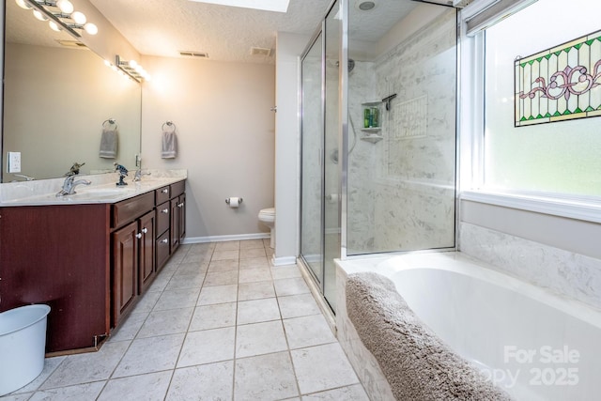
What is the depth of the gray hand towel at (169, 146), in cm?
344.7
